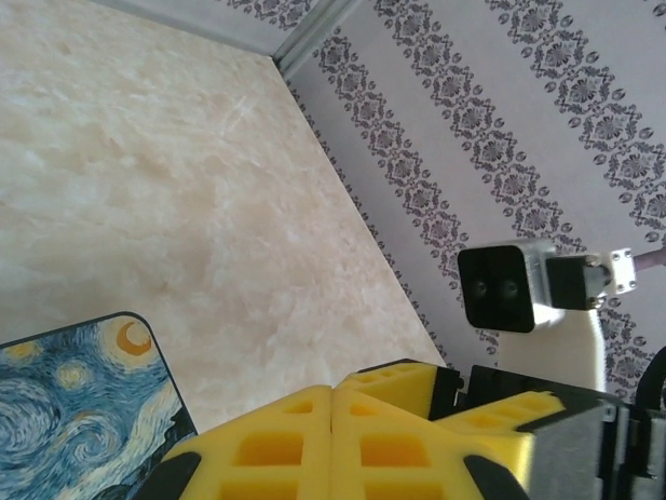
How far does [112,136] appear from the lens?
15.64 inches

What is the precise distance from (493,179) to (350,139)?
10.12 inches

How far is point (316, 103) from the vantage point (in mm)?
781

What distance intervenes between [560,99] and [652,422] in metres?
0.539

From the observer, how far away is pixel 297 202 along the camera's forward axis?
1.859 feet

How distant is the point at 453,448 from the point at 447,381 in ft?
0.483

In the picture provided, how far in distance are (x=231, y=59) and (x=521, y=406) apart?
62.5cm

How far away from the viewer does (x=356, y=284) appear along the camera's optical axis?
0.574 m

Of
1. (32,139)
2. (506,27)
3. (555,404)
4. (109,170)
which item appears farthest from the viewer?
(506,27)

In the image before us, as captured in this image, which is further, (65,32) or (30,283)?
(65,32)

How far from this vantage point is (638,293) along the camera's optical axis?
561 mm

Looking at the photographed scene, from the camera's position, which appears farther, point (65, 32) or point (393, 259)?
point (393, 259)

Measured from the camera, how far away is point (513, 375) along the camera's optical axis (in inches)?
7.38

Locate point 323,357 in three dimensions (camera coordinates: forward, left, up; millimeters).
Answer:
(455, 10, -116)

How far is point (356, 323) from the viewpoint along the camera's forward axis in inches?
20.87

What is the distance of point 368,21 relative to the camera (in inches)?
27.76

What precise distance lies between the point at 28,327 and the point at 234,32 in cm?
56.7

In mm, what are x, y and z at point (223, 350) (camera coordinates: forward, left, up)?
(370, 95, -88)

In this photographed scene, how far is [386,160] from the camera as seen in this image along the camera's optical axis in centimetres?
72.6

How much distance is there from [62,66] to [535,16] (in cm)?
58.0

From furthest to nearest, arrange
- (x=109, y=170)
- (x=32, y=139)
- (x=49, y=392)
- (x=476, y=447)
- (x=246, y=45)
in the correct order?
(x=246, y=45) > (x=109, y=170) > (x=32, y=139) > (x=49, y=392) > (x=476, y=447)

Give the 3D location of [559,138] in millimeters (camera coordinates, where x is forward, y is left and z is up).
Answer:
(584, -312, 153)

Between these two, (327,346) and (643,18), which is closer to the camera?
(327,346)
